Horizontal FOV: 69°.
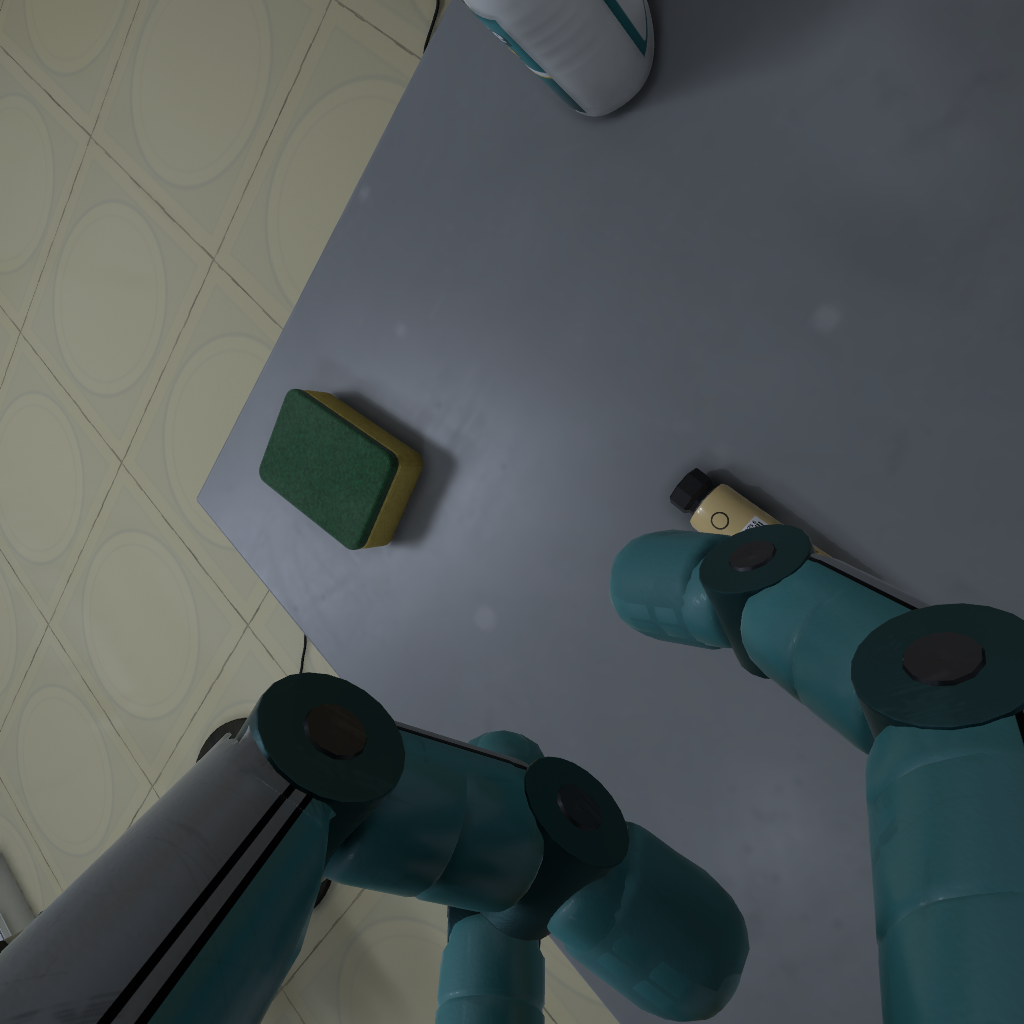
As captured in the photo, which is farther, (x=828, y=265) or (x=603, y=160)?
(x=603, y=160)

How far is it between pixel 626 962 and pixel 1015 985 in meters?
0.053

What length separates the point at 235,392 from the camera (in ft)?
5.551

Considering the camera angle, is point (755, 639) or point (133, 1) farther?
point (133, 1)

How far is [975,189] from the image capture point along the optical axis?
299 mm

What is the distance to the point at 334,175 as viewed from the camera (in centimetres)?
151.0

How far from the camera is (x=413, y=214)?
17.28 inches

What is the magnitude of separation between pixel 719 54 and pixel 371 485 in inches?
10.95

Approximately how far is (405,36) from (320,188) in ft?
1.080

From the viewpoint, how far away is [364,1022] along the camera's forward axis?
1.592 metres

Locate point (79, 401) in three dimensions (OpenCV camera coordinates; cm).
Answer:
(-117.2, -30.0, 200.3)

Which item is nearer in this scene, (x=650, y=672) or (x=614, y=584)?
(x=614, y=584)

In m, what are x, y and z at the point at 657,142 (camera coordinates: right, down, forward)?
(0.072, -0.182, 0.363)

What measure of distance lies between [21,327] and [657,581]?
252.9 centimetres

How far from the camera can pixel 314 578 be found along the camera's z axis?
1.624 ft

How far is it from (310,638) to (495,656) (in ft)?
0.481

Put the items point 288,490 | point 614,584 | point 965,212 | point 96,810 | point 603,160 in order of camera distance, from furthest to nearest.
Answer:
point 96,810, point 288,490, point 603,160, point 965,212, point 614,584

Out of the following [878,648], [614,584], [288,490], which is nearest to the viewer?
[878,648]

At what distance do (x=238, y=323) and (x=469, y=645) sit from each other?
1466 millimetres

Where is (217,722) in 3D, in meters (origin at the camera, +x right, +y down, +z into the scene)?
(-0.711, 0.508, 1.784)

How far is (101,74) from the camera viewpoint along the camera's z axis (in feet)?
6.168

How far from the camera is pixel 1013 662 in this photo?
72 millimetres

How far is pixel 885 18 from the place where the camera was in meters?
0.312
